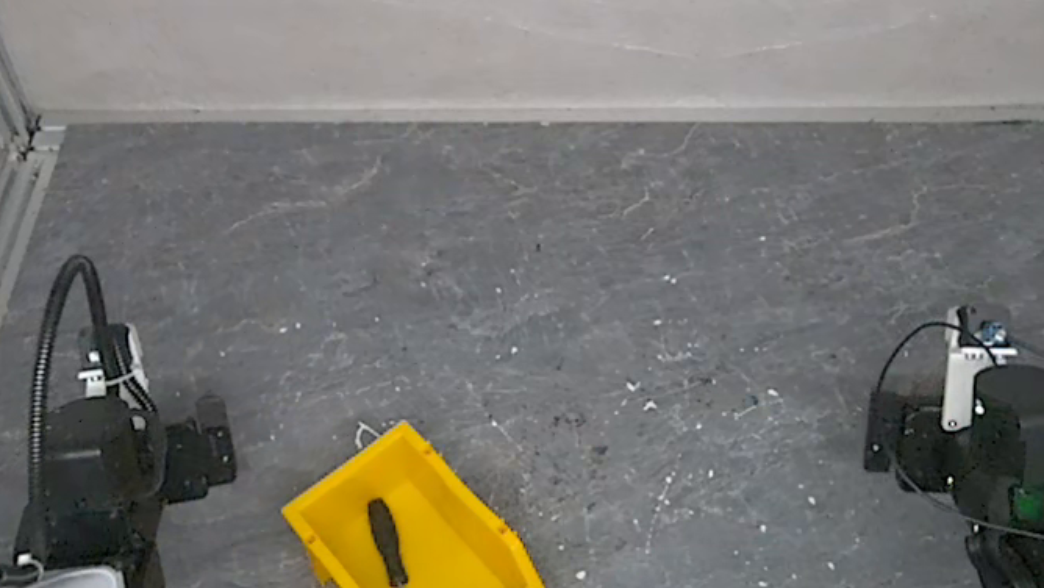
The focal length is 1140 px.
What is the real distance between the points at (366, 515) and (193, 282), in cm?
31.2
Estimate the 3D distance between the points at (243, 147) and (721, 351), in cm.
54.4
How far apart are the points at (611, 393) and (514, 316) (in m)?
0.122
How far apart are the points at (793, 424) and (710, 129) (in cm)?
36.1
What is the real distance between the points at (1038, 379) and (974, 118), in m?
0.593
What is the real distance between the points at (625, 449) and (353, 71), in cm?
51.8
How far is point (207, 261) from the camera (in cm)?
111.6
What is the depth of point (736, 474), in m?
0.970
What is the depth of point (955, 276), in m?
1.106
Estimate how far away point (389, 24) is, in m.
1.183
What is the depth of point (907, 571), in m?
0.917
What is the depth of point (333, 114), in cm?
127.6
